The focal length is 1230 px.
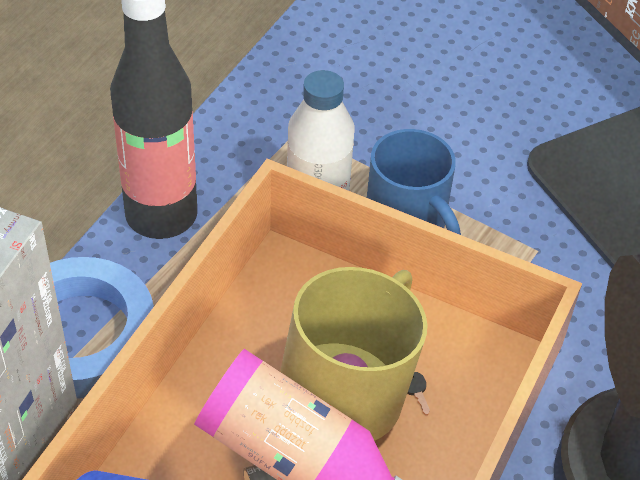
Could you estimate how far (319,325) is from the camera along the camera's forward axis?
0.889 m

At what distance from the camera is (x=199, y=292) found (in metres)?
0.913

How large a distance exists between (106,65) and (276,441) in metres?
1.784

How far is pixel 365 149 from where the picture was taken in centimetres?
108.1

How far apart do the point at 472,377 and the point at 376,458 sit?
0.158m

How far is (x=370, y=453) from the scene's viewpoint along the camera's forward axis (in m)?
0.789

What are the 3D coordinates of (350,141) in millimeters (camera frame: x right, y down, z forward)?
(23, -75, 945)

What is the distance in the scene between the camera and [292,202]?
972mm

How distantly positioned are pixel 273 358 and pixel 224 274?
0.076 meters

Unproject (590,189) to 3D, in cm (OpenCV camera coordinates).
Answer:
(22.9, -4.3, 104.6)

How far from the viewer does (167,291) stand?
0.874 m

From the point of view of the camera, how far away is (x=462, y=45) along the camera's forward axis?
3.862 ft

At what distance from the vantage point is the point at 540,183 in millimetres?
1055

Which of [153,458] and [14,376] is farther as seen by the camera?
[153,458]

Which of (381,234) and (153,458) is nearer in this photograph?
(153,458)

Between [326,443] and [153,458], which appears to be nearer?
[326,443]

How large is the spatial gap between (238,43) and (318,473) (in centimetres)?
182.5
